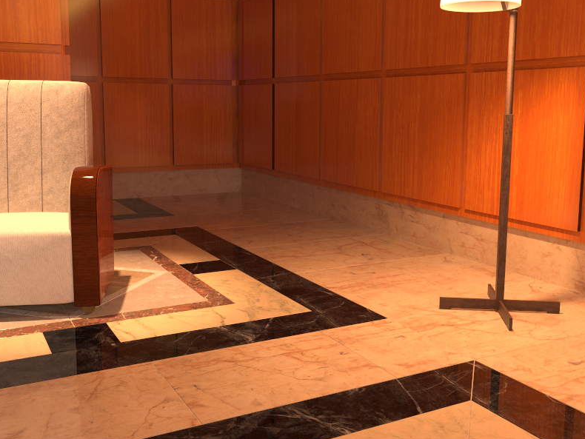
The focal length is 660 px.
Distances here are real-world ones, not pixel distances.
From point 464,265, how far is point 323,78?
6.59 feet

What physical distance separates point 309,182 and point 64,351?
3164 mm

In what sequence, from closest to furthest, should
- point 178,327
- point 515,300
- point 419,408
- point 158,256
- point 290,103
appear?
point 419,408 → point 178,327 → point 515,300 → point 158,256 → point 290,103

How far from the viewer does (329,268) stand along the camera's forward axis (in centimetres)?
351

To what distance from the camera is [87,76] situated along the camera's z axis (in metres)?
5.69

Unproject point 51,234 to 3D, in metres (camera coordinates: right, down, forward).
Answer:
(-0.96, 0.06, 2.64)

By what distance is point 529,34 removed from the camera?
3152 mm

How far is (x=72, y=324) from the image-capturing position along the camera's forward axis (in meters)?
2.62

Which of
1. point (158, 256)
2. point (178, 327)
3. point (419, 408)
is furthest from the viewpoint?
point (158, 256)

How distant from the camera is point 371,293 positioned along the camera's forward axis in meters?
3.05

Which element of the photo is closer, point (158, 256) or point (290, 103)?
point (158, 256)

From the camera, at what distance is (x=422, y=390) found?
2021 mm

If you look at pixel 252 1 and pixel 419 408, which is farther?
pixel 252 1

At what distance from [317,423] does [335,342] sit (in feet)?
2.06

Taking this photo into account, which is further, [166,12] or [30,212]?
[166,12]

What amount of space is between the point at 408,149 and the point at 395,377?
86.3 inches

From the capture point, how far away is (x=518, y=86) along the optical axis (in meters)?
3.24

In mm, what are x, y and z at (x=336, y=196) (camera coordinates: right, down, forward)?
(334, -175, 4966)

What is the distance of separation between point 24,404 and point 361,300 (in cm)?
149

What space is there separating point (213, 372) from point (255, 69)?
13.9 ft

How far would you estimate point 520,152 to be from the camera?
327 cm

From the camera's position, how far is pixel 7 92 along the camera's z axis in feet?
9.72

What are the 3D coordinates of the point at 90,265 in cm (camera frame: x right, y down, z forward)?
(-82, 19, 268)
